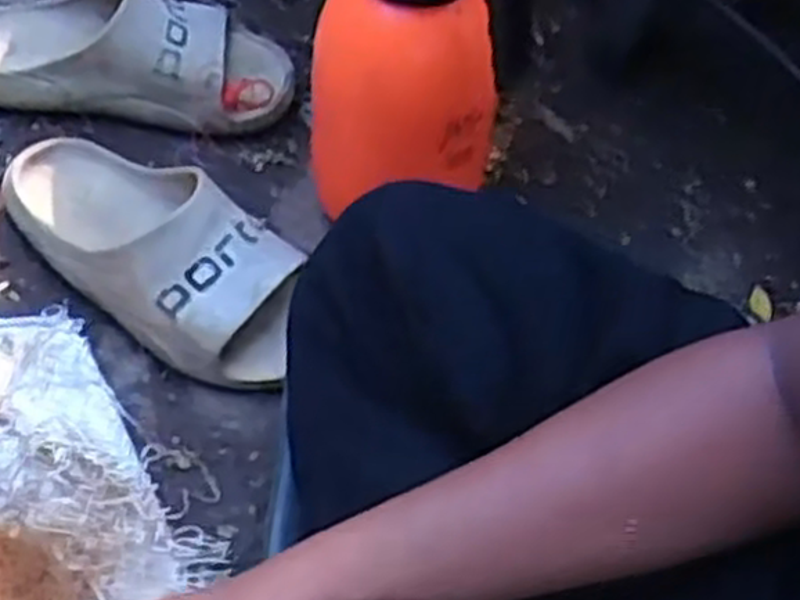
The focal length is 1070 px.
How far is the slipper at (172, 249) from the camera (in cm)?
74.9
